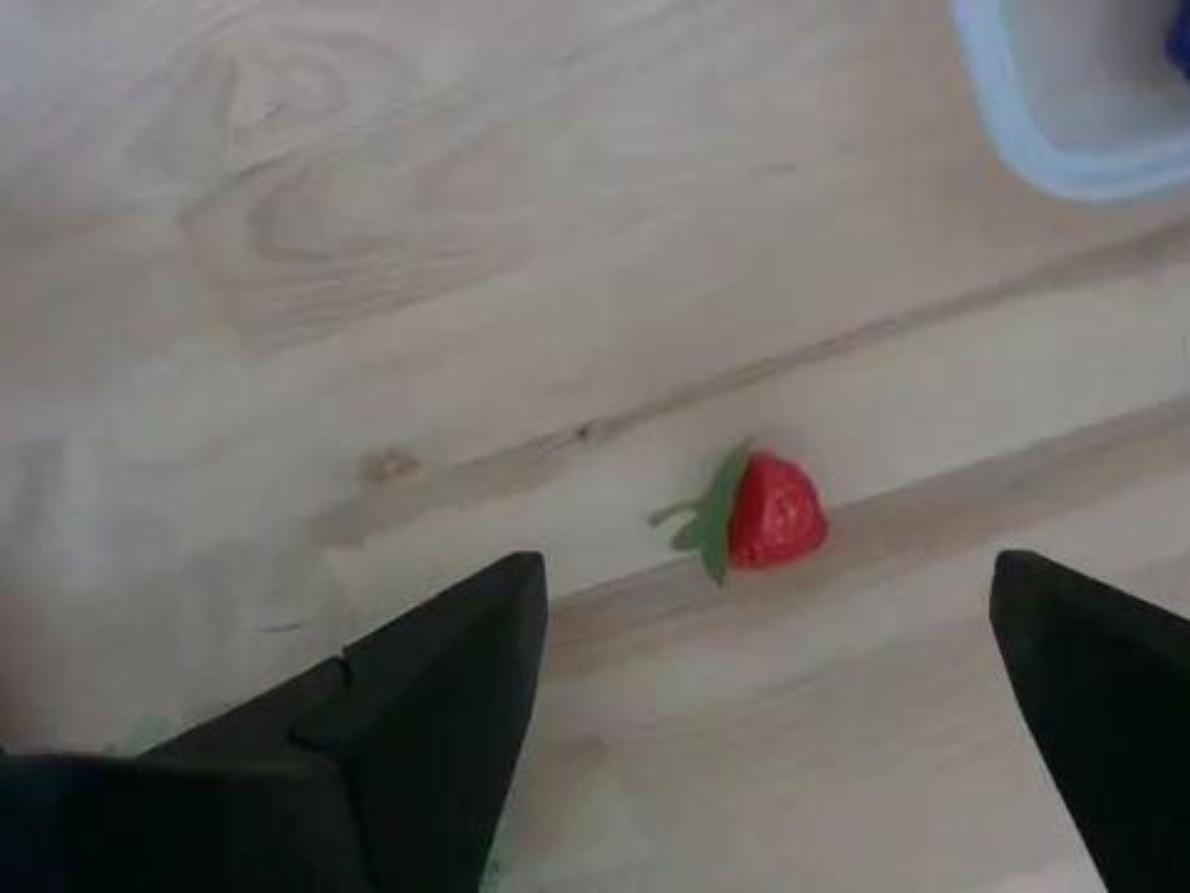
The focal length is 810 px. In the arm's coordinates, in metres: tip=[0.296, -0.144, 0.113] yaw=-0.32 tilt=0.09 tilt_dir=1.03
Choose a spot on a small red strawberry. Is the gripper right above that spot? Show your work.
Small red strawberry: pixel (754, 529)
Where the gripper would land: (731, 410)
Offset right in the picture ≈ 0.005 m
Offset up in the picture ≈ -0.027 m
Picture right, in the arm's axes = (cos(yaw), sin(yaw)) = (cos(-0.32), sin(-0.32)) = (0.949, -0.315)
Picture up, in the arm's axes = (-sin(yaw), cos(yaw)) = (0.315, 0.949)
Move = offset right × picture right + offset up × picture up = 0.005 × (0.949, -0.315) + (-0.027) × (0.315, 0.949) = (-0.004, -0.027) m
Target = tip + move = (0.296, -0.144) + (-0.004, -0.027) = (0.292, -0.171) m
Distance to move = √((-0.004)² + (-0.027)²) = 0.027 m
Lined up (within 0.02 m)? 0.027 ≥ 0.02, so no
